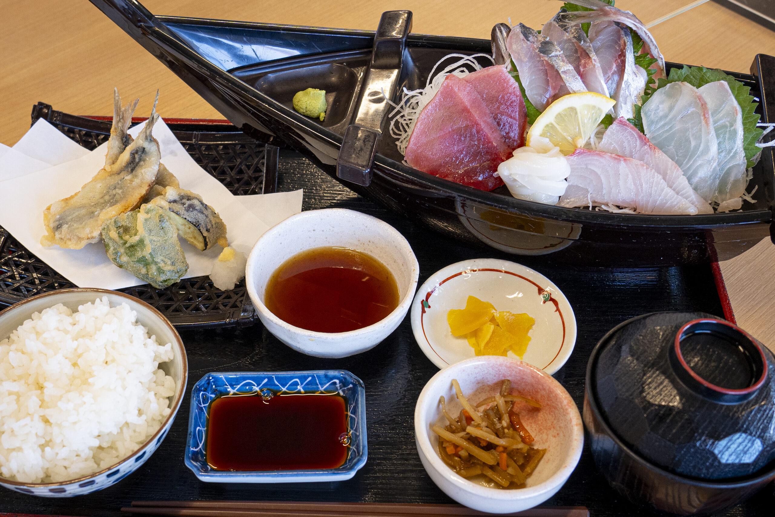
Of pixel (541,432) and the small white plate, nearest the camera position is pixel (541,432).
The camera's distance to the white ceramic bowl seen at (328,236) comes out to 45.2 centimeters.
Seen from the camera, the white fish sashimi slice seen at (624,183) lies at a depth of 42.7 centimeters.
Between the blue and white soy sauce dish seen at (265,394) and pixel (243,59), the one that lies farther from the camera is pixel (243,59).
